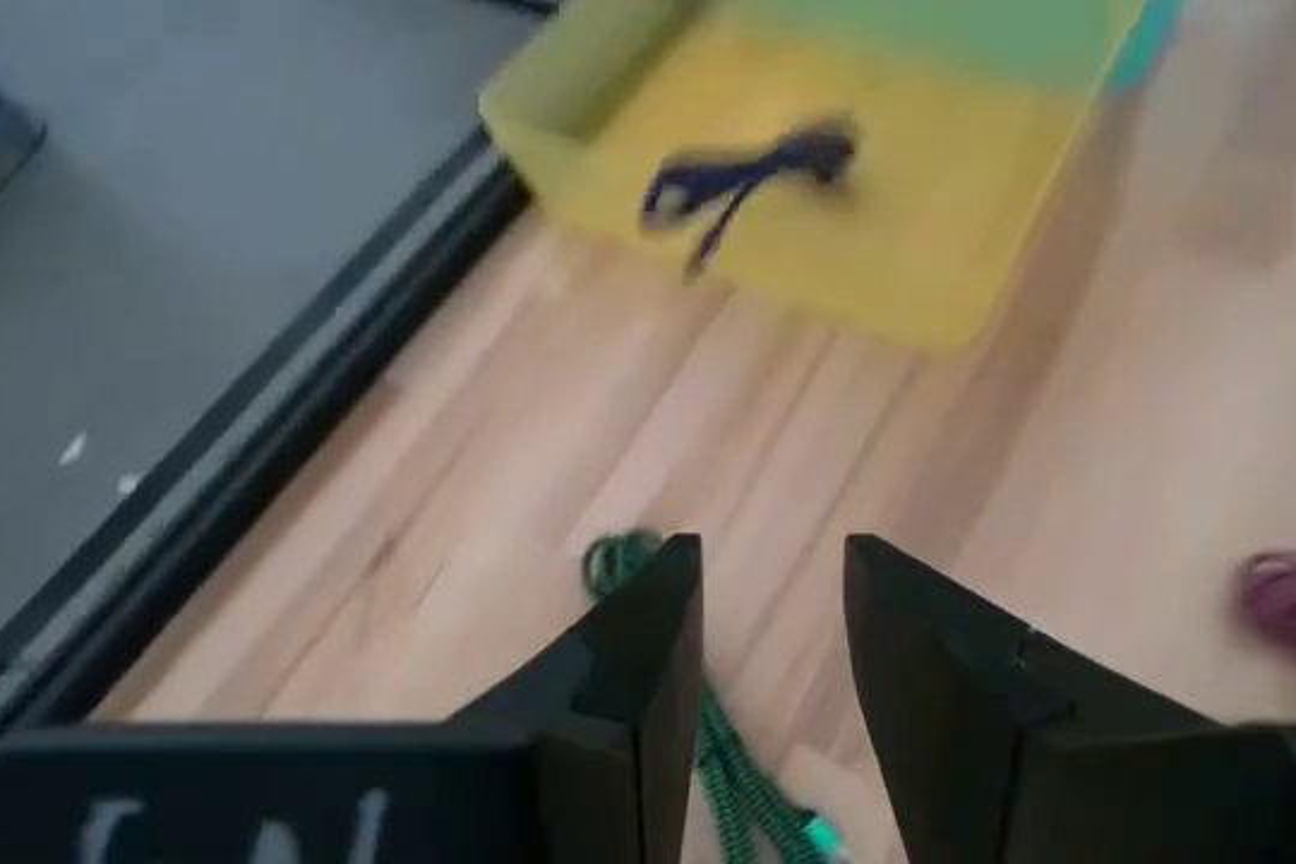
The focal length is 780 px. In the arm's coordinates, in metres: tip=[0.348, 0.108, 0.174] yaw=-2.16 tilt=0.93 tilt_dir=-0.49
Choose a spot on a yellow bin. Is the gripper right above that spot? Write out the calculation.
Yellow bin: pixel (649, 80)
Where the gripper would land: (813, 788)
Error right in the image ≈ -0.066 m
Error up in the image ≈ 0.374 m
Image right, in the arm's axes = (cos(yaw), sin(yaw)) = (cos(-2.16), sin(-2.16)) = (-0.556, -0.831)
Image up, in the arm's axes = (-sin(yaw), cos(yaw)) = (0.831, -0.556)
Move = error right × image right + error up × image up = -0.066 × (-0.556, -0.831) + 0.374 × (0.831, -0.556) = (0.347, -0.153) m
Goal = tip + move = (0.348, 0.108) + (0.347, -0.153) = (0.695, -0.045) m
Length of the move = √(0.347² + (-0.153)²) = 0.379 m
Lined up (within 0.02 m)? 0.379 ≥ 0.02, so no
